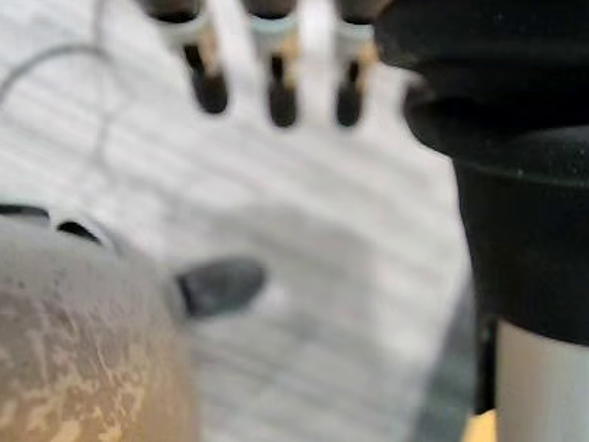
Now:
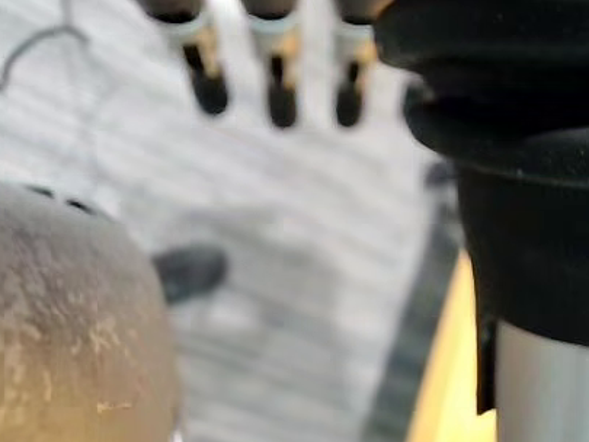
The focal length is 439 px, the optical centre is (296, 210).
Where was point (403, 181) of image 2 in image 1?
[447, 184]
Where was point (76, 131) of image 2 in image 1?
[106, 135]
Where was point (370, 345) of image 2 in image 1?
[411, 360]
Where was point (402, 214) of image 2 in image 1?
[446, 220]
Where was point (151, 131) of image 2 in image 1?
[182, 134]
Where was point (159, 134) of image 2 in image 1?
[190, 137]
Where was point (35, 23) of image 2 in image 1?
[66, 26]
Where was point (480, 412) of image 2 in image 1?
on the gripper
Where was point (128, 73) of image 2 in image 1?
[159, 75]
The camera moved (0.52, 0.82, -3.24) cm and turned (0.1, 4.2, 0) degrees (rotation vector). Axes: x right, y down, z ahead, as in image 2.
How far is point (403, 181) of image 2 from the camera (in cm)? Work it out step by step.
Same point in image 1: (447, 184)
Lens distortion: small
With the camera's turn undone = (447, 184) rotated by (-0.1, -4.2, 0) degrees = (412, 185)
Disparity in x = 412 - 403 = 9 px, too small to triangulate
Estimated depth ~ 68.7 cm
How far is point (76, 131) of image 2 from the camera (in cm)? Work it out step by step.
Same point in image 1: (106, 135)
Lens distortion: small
With the camera's turn undone = (106, 135) rotated by (-0.1, -4.2, 0) degrees = (67, 133)
Disparity in x = 67 - 76 = -9 px, too small to triangulate
Estimated depth ~ 52.3 cm
